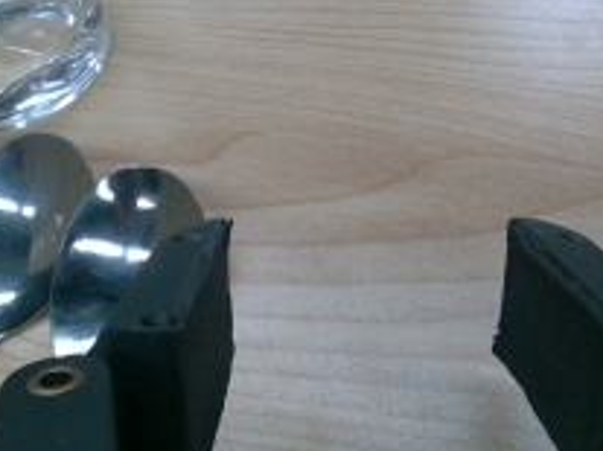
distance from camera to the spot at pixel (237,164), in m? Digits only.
0.172

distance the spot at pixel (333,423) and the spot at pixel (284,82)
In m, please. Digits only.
0.100

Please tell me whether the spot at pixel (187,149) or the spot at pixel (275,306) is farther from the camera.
spot at pixel (187,149)

